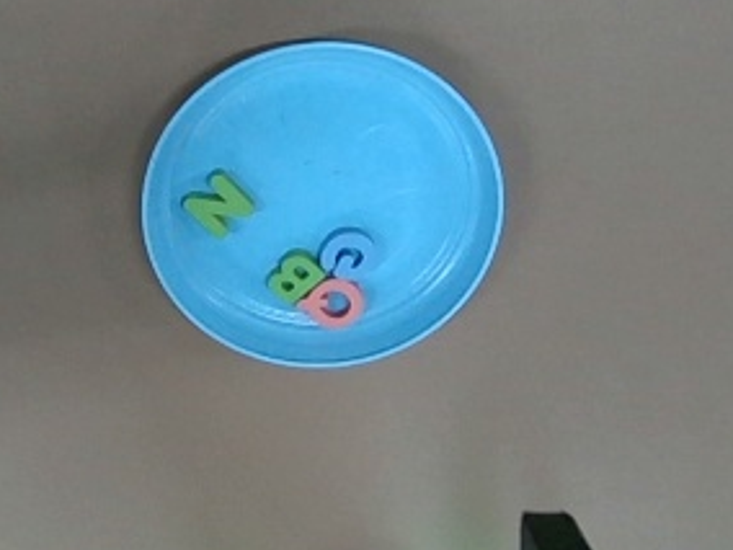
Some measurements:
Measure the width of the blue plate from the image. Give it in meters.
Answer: I'd put it at 0.198 m.
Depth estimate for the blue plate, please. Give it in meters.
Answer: Its depth is about 0.555 m.
